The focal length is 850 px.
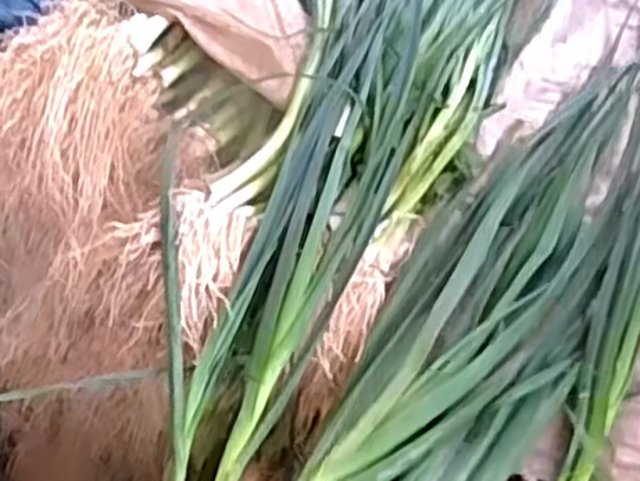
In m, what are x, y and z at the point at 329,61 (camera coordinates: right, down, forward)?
(0.005, -0.142, 0.701)

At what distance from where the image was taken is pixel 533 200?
708mm

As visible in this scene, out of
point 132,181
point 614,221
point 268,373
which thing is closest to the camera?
point 268,373

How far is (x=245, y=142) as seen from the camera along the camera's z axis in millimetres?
678

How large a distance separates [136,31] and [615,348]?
0.40 metres

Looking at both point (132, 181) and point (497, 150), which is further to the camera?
point (497, 150)

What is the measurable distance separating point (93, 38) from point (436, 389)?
33.6cm

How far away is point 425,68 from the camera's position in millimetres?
729

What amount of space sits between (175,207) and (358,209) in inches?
5.49

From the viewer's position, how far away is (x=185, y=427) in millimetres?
518

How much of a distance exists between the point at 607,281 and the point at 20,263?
42.7 centimetres

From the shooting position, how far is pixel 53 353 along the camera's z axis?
0.61m

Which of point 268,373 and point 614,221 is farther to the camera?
point 614,221

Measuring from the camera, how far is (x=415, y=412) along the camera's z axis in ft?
1.89

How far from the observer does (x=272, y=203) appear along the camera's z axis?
625mm

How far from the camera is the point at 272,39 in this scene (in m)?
0.69

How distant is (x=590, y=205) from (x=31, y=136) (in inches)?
17.13

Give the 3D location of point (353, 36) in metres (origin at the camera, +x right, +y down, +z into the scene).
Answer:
(0.024, -0.166, 0.722)

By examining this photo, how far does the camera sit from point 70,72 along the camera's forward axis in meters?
0.57

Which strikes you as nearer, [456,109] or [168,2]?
[168,2]

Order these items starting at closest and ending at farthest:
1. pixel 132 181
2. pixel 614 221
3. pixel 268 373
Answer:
pixel 268 373
pixel 132 181
pixel 614 221

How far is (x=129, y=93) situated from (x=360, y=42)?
21.0 centimetres

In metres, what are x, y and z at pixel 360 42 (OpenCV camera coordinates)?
(0.030, -0.162, 0.723)
